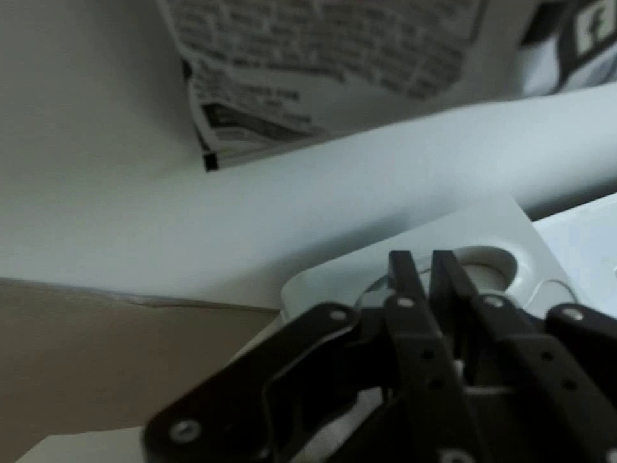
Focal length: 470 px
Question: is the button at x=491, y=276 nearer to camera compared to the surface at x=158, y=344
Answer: Yes.

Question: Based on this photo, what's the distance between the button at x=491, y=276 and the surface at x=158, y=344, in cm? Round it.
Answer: 15 cm.

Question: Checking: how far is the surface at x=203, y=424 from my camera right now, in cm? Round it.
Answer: 9 cm.

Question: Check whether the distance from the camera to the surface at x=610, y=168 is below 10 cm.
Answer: No.

